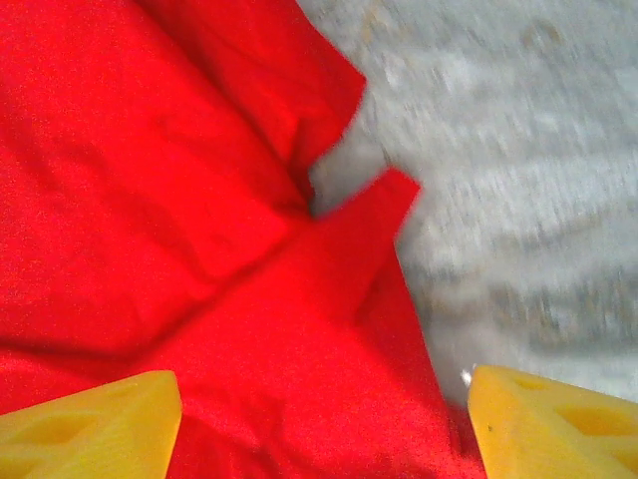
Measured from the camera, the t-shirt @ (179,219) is 19 cm away.
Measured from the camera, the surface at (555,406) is 7 cm away.
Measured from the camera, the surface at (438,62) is 18 cm away.
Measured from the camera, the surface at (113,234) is 21 cm away.
